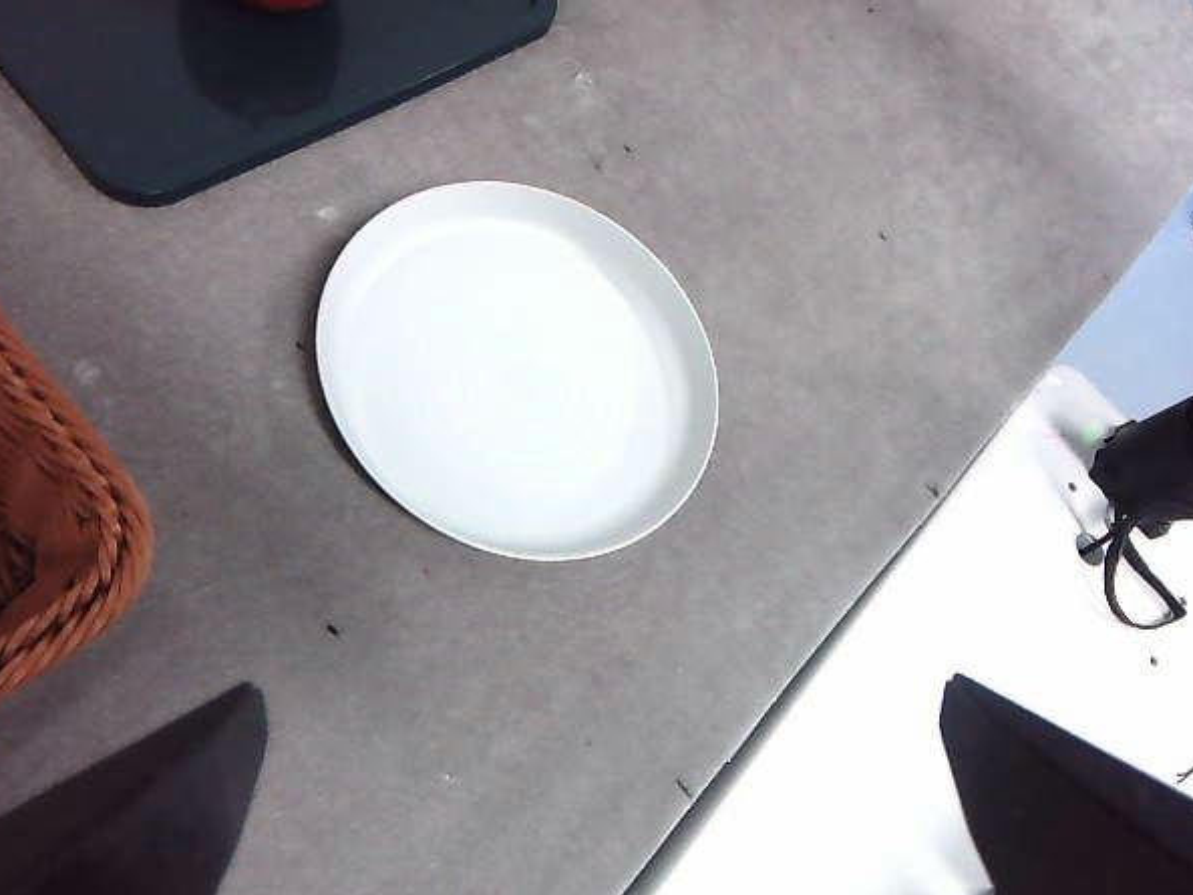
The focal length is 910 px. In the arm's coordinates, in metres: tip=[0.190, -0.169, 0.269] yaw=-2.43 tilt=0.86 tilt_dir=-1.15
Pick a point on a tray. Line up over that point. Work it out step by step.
Tray: pixel (131, 103)
Where the gripper would land: (396, 850)
Offset right in the picture ≈ -0.144 m
Offset up in the picture ≈ 0.292 m
Picture right, in the arm's axes = (cos(yaw), sin(yaw)) = (cos(-2.43), sin(-2.43)) = (-0.757, -0.653)
Picture up, in the arm's axes = (-sin(yaw), cos(yaw)) = (0.653, -0.757)
Move = offset right × picture right + offset up × picture up = -0.144 × (-0.757, -0.653) + 0.292 × (0.653, -0.757) = (0.300, -0.127) m
New position = tip + move = (0.190, -0.169) + (0.300, -0.127) = (0.490, -0.296) m
Distance to move = √(0.300² + (-0.127)²) = 0.326 m
Lined up already (within 0.02 m)? 0.326 ≥ 0.02, so no
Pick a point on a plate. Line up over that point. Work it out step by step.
Plate: pixel (516, 367)
Where the gripper would land: (396, 850)
Offset right in the picture ≈ 0.031 m
Offset up in the picture ≈ 0.208 m
Picture right, in the arm's axes = (cos(yaw), sin(yaw)) = (cos(-2.43), sin(-2.43)) = (-0.757, -0.653)
Picture up, in the arm's axes = (-sin(yaw), cos(yaw)) = (0.653, -0.757)
Move = offset right × picture right + offset up × picture up = 0.031 × (-0.757, -0.653) + 0.208 × (0.653, -0.757) = (0.112, -0.178) m
New position = tip + move = (0.190, -0.169) + (0.112, -0.178) = (0.302, -0.347) m
Distance to move = √(0.112² + (-0.178)²) = 0.210 m
Lined up already (within 0.02 m)? 0.210 ≥ 0.02, so no
